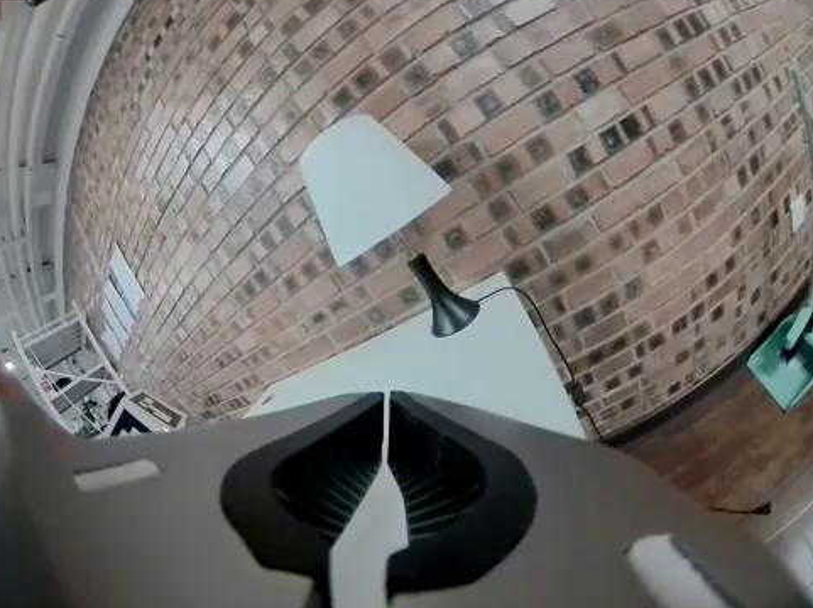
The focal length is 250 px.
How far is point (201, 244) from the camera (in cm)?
68.3
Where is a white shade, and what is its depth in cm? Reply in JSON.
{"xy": [367, 183], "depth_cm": 31.6}
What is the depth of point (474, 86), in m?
0.40
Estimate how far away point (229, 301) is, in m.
0.72
